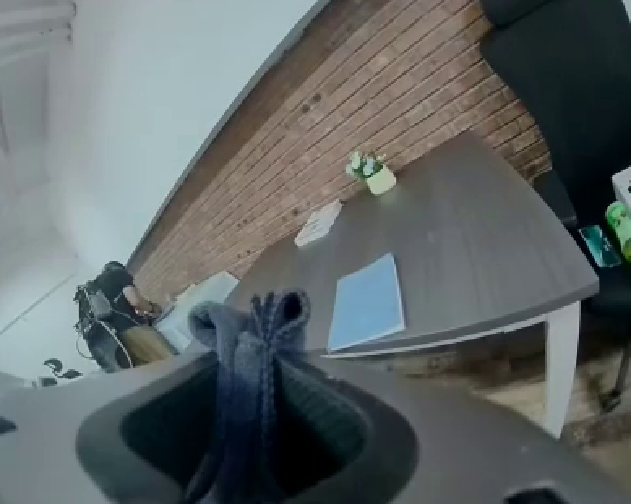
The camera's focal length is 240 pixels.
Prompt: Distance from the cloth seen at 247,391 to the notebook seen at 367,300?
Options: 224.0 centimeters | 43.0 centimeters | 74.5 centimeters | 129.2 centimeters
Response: 43.0 centimeters

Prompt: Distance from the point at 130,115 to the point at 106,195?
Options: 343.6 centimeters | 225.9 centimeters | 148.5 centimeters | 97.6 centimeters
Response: 97.6 centimeters

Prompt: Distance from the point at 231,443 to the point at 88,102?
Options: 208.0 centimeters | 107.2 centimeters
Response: 208.0 centimeters

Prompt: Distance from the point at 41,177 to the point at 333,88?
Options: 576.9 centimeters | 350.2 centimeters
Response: 350.2 centimeters

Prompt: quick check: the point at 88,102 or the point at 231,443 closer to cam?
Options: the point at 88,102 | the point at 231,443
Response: the point at 231,443

